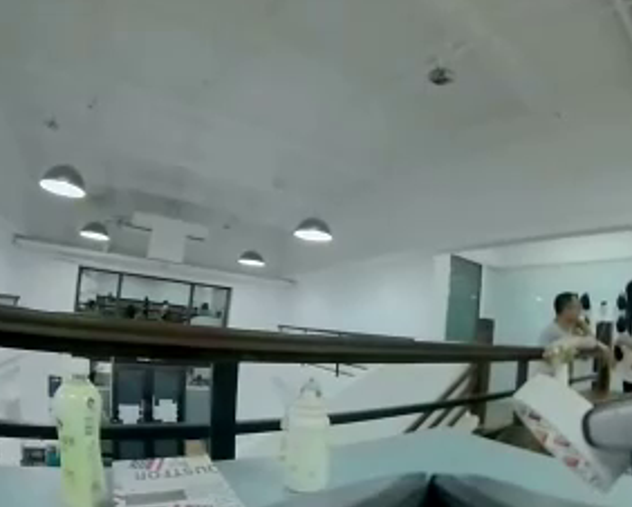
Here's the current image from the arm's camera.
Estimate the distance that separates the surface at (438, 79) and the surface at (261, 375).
About 665.8 cm.

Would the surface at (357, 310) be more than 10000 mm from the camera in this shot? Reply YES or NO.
NO.

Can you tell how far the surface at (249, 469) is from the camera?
About 60.8 cm.

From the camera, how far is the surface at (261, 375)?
About 726.8 cm.

